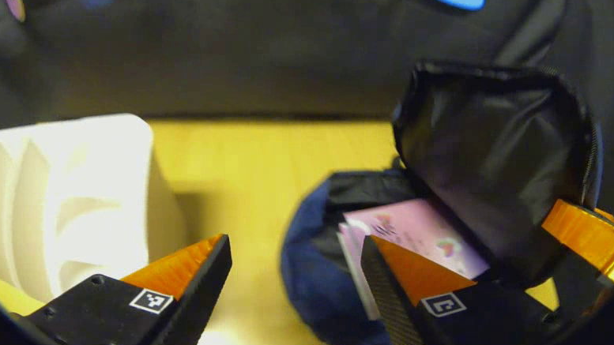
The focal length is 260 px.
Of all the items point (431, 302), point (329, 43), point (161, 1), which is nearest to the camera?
point (431, 302)

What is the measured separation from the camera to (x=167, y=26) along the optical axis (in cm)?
23.1

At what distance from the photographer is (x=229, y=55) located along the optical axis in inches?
11.50

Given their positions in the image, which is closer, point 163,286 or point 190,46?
point 163,286

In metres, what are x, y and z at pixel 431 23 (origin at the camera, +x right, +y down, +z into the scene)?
(0.175, -0.223, 0.256)

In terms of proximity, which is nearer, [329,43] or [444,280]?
[444,280]

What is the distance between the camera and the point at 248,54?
0.969ft

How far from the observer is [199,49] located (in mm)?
275

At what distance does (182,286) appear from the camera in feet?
0.28

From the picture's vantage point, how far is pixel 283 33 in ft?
0.90

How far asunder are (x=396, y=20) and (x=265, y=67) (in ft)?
0.64

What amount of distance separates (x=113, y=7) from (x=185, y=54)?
13.7 centimetres

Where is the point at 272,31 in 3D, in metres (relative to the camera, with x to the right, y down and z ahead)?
(-0.044, -0.200, 0.269)

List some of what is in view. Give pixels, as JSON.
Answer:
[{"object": "yellow table", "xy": [246, 167]}, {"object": "blue schoolbag", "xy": [313, 282]}, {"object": "white bookshelf", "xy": [56, 199]}, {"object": "pink-covered book", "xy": [420, 230]}]

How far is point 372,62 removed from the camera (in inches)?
12.44

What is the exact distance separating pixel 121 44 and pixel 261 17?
20.4 centimetres

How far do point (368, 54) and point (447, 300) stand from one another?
1.089 feet

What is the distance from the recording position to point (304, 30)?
0.27 meters
